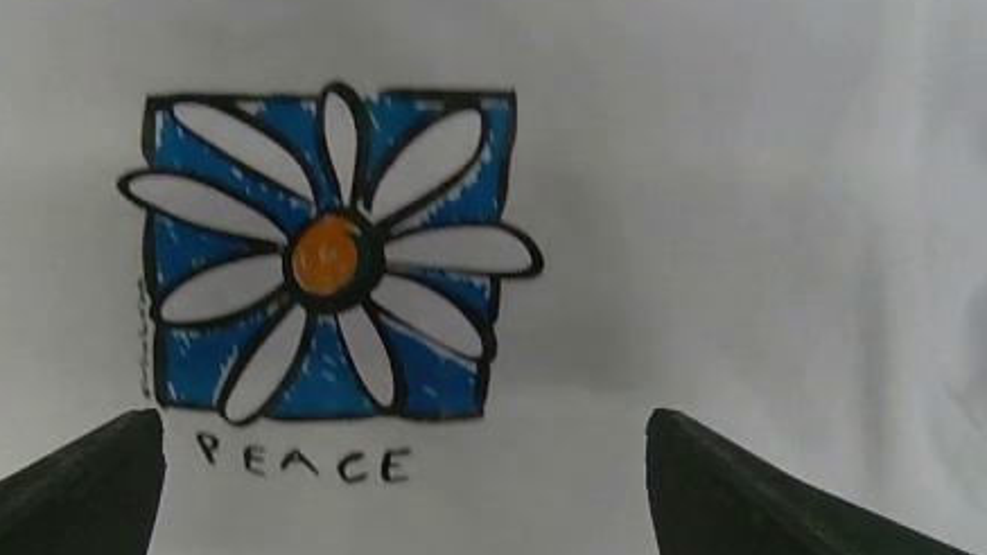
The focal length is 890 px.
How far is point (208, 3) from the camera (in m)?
0.170
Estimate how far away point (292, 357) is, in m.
0.192
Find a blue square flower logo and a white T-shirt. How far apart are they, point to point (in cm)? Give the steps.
Blue square flower logo: at (330, 247), depth: about 18.3 cm
White T-shirt: at (798, 14), depth: about 16.2 cm
Difference in the image plane: about 9.7 cm
Depth difference = 18.3 - 16.2 = 2.1 cm
Distance = sqrt(difference in the image plane^2 + depth difference^2) = sqrt(9.7^2 + 2.1^2) = 9.9 cm
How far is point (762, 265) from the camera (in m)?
0.177
